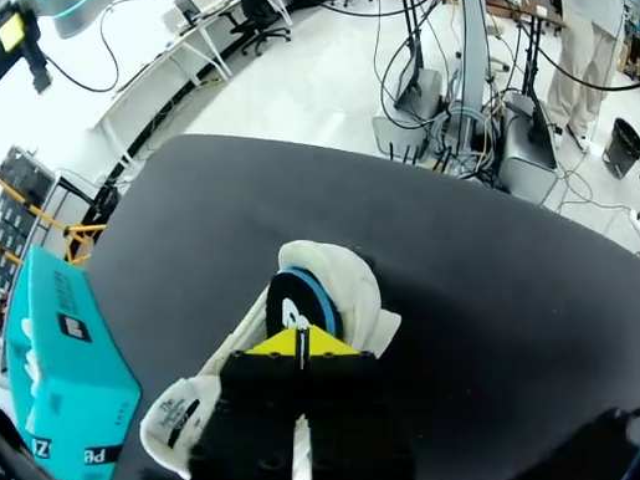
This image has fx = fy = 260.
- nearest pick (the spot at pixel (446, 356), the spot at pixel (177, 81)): the spot at pixel (446, 356)
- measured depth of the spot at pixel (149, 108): 2.2 m
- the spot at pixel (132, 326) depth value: 0.3 m
